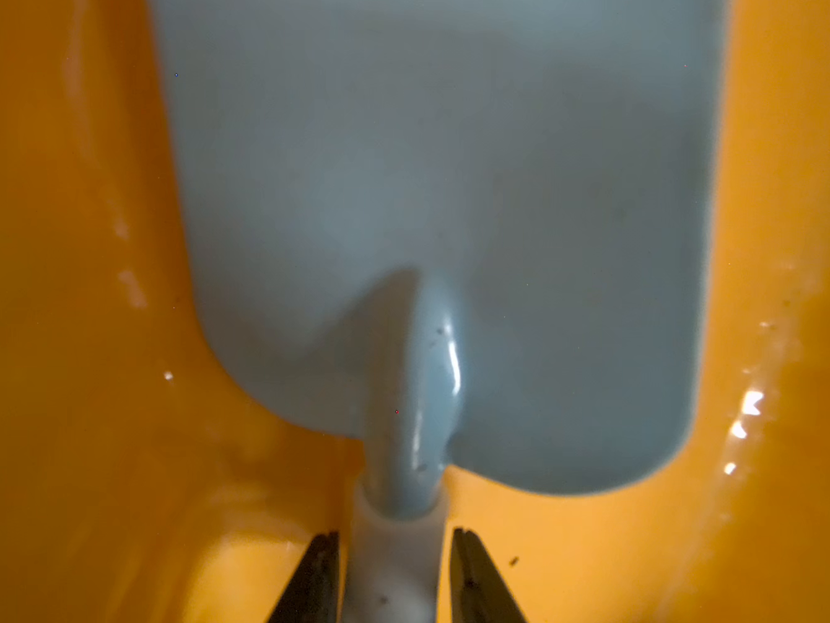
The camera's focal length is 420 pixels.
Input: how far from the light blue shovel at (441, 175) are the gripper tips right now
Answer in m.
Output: ~0.077 meters
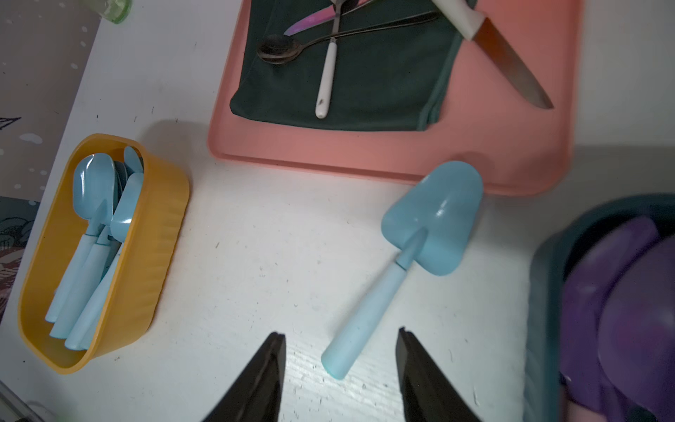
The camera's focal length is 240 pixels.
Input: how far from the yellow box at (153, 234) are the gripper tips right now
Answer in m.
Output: ~0.282 meters
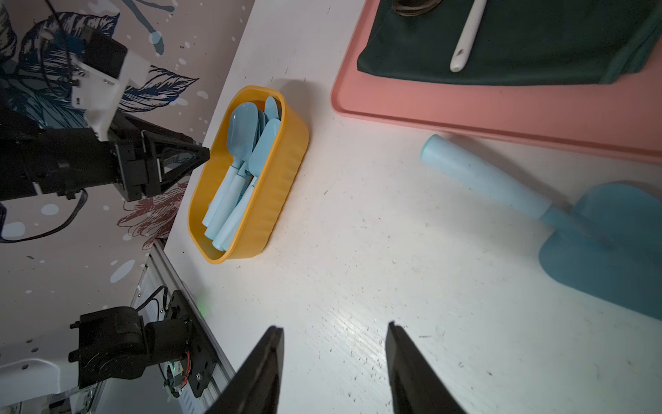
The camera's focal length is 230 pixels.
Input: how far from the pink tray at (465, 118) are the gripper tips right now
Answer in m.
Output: ~0.225 meters
